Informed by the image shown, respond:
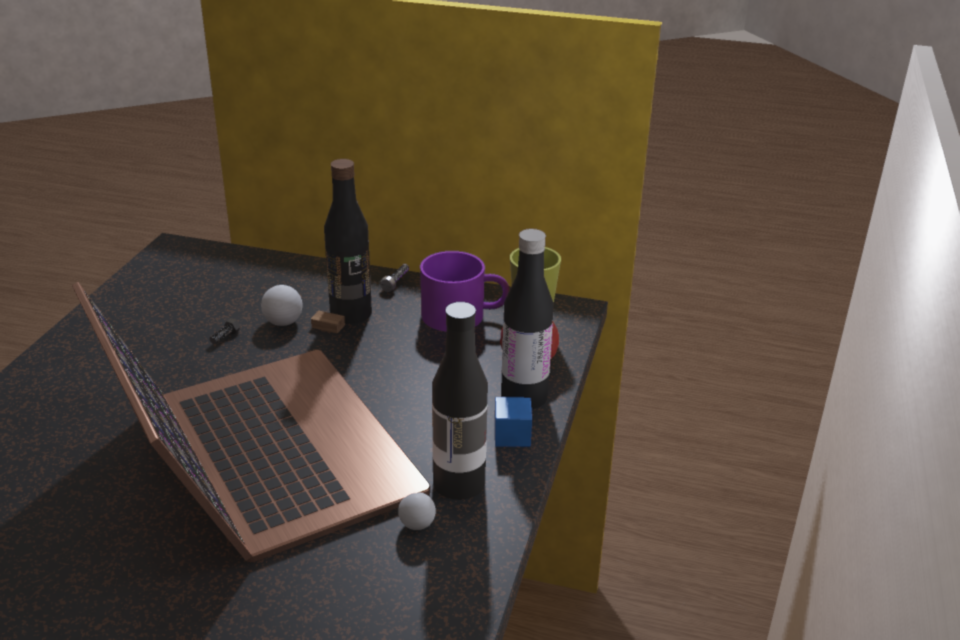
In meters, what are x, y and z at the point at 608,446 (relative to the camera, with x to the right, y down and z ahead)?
(0.243, 0.240, 1.950)

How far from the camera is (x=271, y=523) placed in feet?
3.59

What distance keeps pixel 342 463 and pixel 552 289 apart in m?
0.39

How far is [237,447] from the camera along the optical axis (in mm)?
1200

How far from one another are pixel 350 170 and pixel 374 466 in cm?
40.5

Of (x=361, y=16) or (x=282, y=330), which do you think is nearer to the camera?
(x=282, y=330)

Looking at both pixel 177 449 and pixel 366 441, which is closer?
pixel 177 449

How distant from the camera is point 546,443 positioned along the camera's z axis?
48.69 inches

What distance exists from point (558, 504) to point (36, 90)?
326.2 centimetres

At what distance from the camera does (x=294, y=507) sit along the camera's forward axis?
3.669ft

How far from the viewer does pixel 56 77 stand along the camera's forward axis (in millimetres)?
4281

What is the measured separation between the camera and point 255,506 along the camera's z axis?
3.669ft

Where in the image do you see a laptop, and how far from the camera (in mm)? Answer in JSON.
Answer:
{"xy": [268, 446], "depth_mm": 1203}

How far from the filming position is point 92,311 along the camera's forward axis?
1107mm

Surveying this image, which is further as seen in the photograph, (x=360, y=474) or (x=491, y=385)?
(x=491, y=385)

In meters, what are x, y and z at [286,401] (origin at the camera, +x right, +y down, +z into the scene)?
(-0.240, 0.101, 1.278)

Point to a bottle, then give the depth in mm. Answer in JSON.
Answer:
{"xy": [347, 248], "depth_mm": 1388}

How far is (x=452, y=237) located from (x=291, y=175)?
1.010 feet

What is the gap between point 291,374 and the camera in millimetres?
1327
